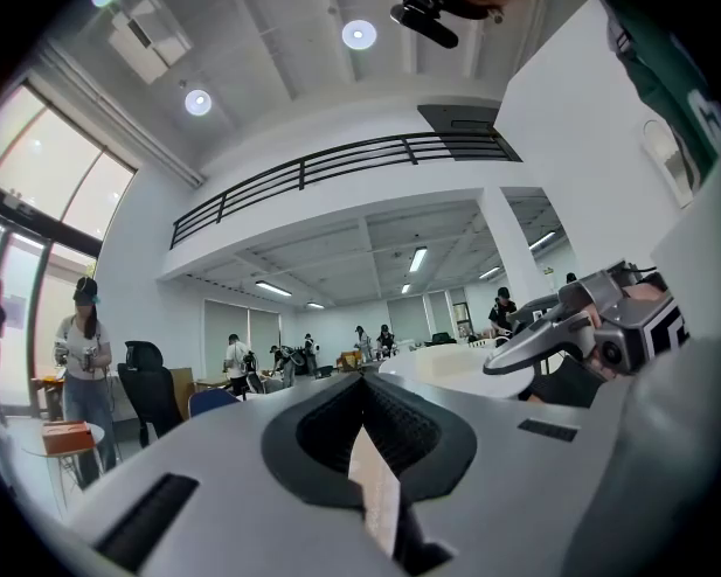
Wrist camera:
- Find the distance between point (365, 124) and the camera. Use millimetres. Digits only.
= 2320
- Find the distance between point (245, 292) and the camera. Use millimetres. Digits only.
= 4367
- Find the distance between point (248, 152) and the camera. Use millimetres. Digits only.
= 2553
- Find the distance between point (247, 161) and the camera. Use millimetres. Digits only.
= 2525
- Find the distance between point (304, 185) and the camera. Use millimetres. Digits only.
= 2083
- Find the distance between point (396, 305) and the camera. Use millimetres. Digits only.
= 5098
